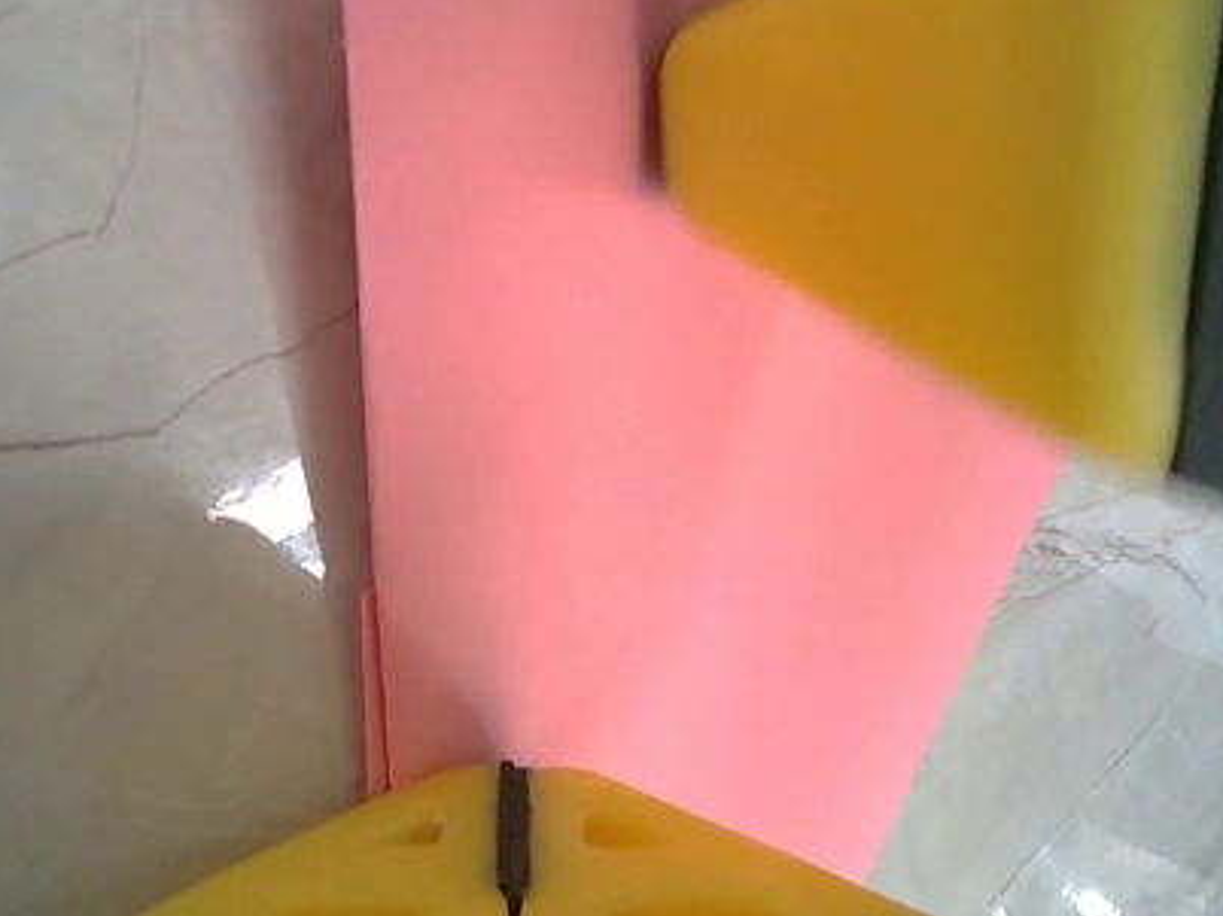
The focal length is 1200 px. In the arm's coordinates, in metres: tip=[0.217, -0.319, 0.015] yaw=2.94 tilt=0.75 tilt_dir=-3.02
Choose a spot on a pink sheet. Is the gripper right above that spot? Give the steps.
Pink sheet: at (692, 540)
Where the gripper would land: (489, 820)
Gap right in the picture ~ 0.023 m
Gap up in the picture ~ 0.018 m
Picture right, in the arm's axes = (cos(yaw), sin(yaw)) = (cos(2.94), sin(2.94)) = (-0.980, 0.200)
Picture up, in the arm's axes = (-sin(yaw), cos(yaw)) = (-0.200, -0.980)
Move = gap right * picture right + gap up * picture up = 0.023 * (-0.980, 0.200) + 0.018 * (-0.200, -0.980) = (-0.026, -0.013) m
Target = tip + move = (0.217, -0.319) + (-0.026, -0.013) = (0.191, -0.332) m
Distance to move = sqrt((-0.026)**2 + (-0.013)**2) = 0.029 m
Lined up (within 0.02 m)? 0.029 >= 0.02, so no
